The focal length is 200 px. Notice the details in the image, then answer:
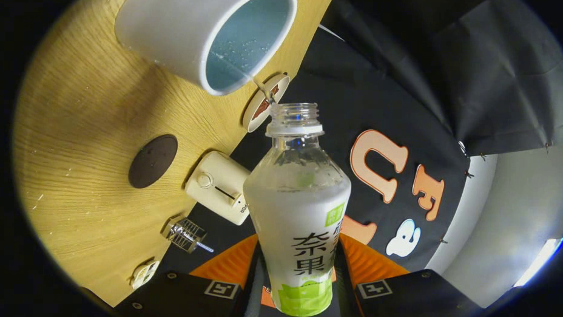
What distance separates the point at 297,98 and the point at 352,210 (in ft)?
1.82

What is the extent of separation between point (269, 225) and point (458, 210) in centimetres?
160.7

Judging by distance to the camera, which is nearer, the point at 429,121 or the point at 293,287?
the point at 293,287

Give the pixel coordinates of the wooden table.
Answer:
(89,107)

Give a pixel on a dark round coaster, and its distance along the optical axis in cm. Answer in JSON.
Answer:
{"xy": [152, 161], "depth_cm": 23.6}

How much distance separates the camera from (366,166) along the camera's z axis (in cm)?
77.4

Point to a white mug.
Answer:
(192, 25)

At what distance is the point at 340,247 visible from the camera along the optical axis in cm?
11.3

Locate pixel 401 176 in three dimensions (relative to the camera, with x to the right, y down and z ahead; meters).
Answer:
(0.563, 0.103, 0.817)

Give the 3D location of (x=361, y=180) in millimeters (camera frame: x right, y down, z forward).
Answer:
(320, 103, 755)

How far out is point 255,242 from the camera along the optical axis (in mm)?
125

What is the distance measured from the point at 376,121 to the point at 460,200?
3.410 ft

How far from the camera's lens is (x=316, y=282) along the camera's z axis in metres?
0.11

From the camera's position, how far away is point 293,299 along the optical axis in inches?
4.47

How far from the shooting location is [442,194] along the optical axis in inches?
35.65

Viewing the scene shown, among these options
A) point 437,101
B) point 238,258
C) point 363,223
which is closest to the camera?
point 238,258

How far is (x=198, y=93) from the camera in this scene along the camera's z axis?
9.36 inches

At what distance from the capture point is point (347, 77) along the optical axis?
2.701ft

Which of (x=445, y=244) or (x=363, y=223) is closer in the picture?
(x=363, y=223)

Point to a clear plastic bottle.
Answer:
(298, 204)

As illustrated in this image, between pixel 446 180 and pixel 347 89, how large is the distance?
910 millimetres
